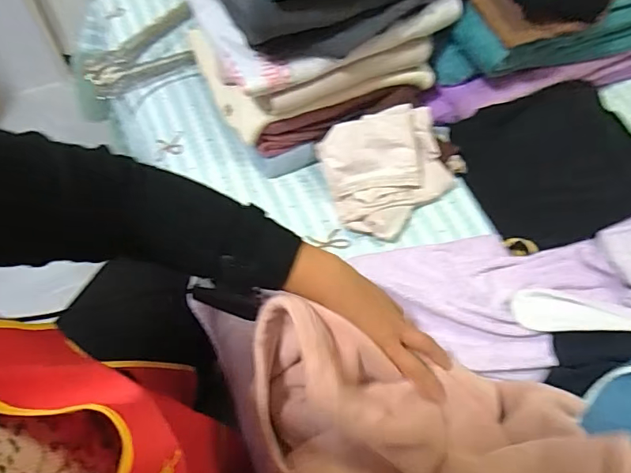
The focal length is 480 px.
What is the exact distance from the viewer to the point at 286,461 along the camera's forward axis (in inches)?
17.94

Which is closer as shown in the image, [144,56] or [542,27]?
[542,27]

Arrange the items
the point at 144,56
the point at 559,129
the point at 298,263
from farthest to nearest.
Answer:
the point at 144,56 → the point at 559,129 → the point at 298,263

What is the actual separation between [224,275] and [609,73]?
76.5cm

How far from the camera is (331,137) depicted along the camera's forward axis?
69.0cm

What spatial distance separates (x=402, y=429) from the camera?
1.406 ft

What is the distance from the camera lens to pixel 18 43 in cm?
146.3

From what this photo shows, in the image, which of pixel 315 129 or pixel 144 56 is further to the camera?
pixel 144 56

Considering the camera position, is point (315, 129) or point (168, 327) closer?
point (315, 129)

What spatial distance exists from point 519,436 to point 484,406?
4.3cm

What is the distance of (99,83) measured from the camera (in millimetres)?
789

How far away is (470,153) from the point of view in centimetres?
74.5

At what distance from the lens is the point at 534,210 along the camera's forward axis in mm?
713

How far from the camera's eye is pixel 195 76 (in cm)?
82.0

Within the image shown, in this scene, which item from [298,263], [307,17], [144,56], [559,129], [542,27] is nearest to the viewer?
[298,263]

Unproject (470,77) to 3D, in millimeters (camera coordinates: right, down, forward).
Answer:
(233, -237, 753)

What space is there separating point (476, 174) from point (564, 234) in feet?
0.49

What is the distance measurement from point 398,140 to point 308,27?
7.77 inches

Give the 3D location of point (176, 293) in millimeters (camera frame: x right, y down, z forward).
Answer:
(-251, 104, 843)

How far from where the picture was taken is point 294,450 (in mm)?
456

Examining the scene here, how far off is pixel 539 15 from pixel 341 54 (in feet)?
0.88

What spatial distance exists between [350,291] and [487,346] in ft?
0.81

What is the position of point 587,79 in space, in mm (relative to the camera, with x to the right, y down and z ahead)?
(444, -254, 826)
